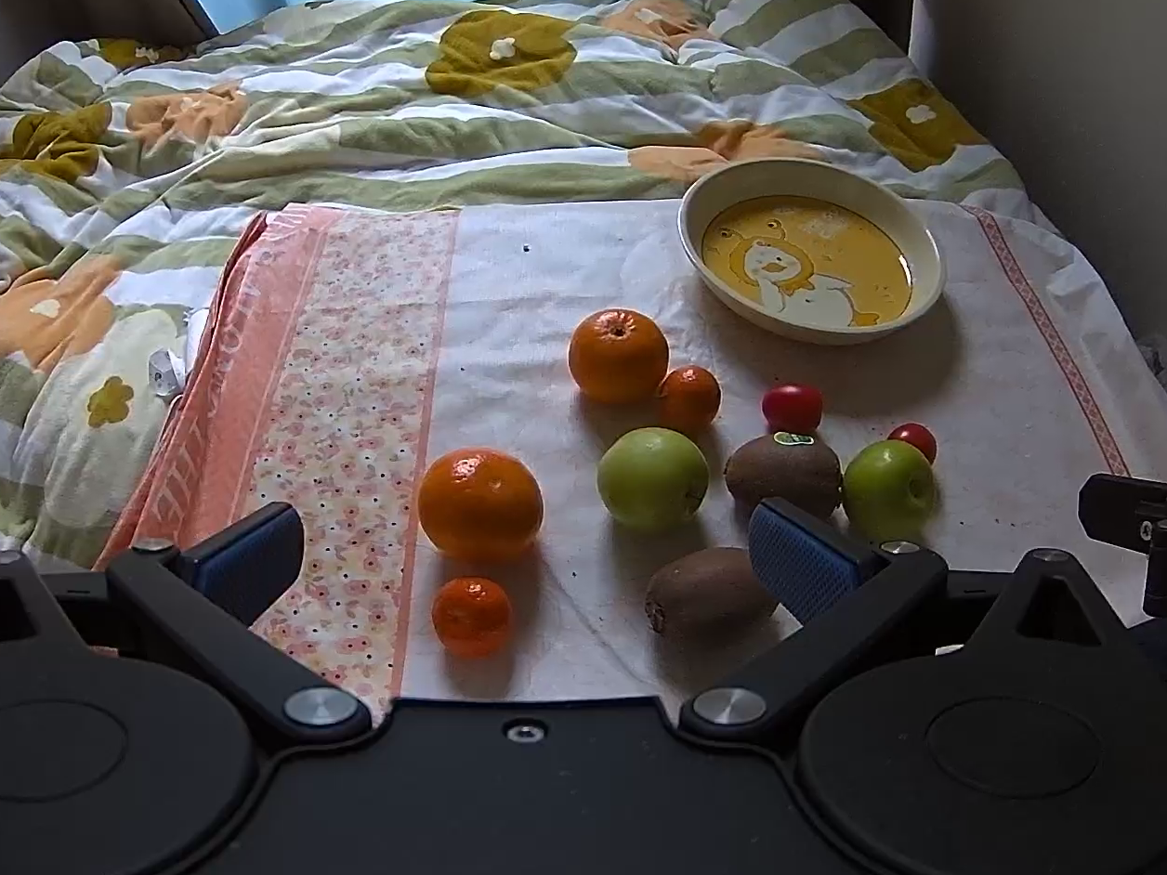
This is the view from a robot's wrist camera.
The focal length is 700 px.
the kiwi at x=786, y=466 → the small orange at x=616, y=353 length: 4.6 inches.
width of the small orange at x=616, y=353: 2.3 inches.
